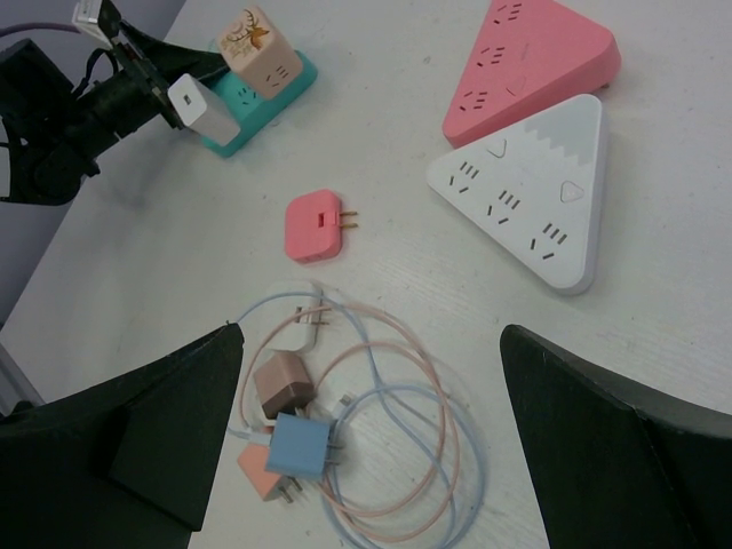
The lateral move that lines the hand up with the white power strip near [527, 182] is 0.108 metres right.
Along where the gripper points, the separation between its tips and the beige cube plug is 0.361 metres.
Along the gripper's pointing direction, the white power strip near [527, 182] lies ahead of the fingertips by 0.174 metres.
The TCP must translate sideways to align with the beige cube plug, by 0.112 metres left.
